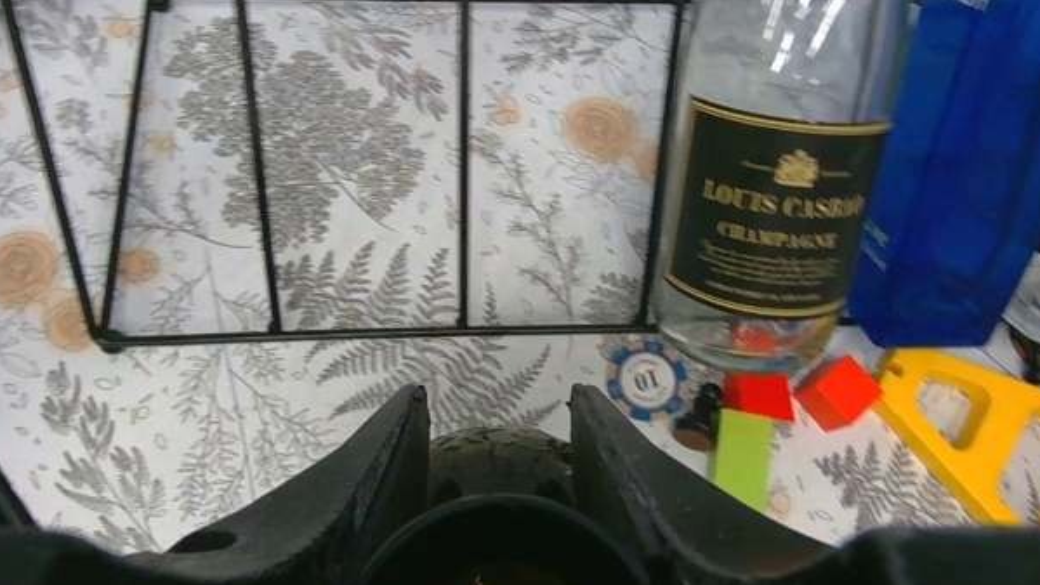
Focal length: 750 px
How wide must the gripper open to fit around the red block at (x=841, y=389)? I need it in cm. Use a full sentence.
To fit around the red block at (x=841, y=389), the fingers should spread 3.2 cm.

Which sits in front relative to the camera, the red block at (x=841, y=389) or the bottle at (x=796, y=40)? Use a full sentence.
In this photo, of the red block at (x=841, y=389) and the bottle at (x=796, y=40), the one closer to the camera is the bottle.

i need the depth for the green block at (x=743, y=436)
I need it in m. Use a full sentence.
The range from the camera to the green block at (x=743, y=436) is 0.354 m.

